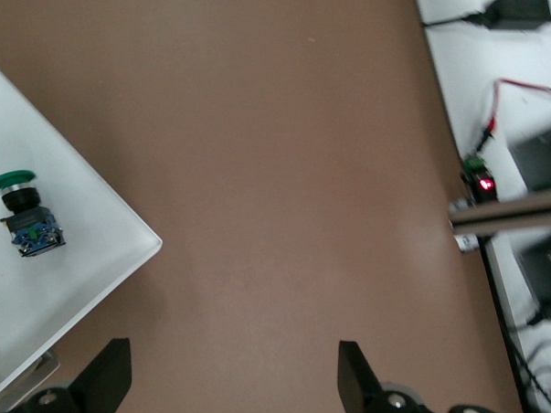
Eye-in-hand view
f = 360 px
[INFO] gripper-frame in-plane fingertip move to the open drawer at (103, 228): Left: 6 in; up: 1 in.
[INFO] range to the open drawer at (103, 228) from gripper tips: 10 in.
